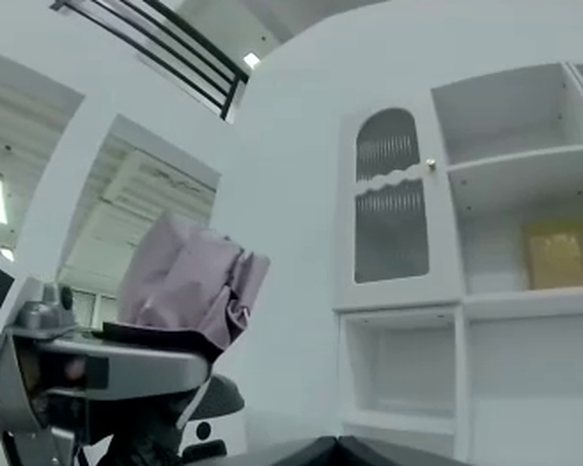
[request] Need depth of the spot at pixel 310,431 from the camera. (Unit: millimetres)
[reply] 734 millimetres
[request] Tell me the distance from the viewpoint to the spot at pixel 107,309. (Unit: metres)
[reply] 6.029 metres
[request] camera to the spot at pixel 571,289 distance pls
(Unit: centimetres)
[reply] 30.3 centimetres
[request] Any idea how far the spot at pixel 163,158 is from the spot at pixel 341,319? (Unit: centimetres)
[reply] 168.9 centimetres
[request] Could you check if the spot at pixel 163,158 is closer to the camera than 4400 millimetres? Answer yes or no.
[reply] yes
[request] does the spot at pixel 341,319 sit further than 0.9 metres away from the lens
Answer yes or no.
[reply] no
